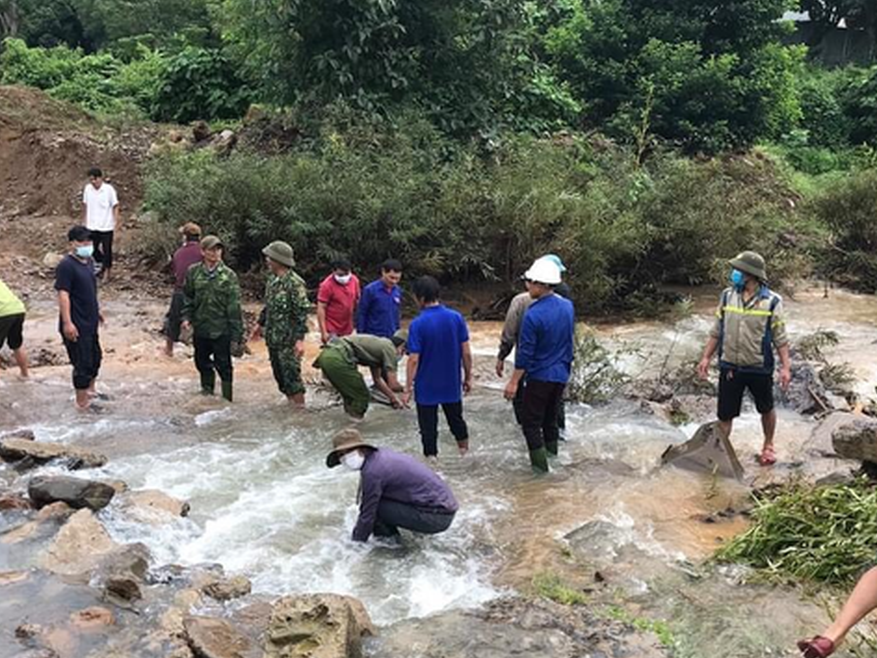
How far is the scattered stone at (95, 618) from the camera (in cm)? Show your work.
Opposite edges: (70, 622), (113, 614)
True size ~ 24.8 cm
Apparent size = sqrt((113 - 70)**2 + (622 - 614)**2) = 44 px
Focal length ~ 870 px
Depth = focal length * true size / apparent size = 870 * 24.8 / 44 = 490.4 cm
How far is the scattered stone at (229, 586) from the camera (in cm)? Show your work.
Opposite edges: (202, 592), (251, 582)
True size ~ 30.5 cm
Apparent size = sqrt((251 - 202)**2 + (592 - 582)**2) = 50 px
Depth = focal length * true size / apparent size = 870 * 30.5 / 50 = 530.7 cm
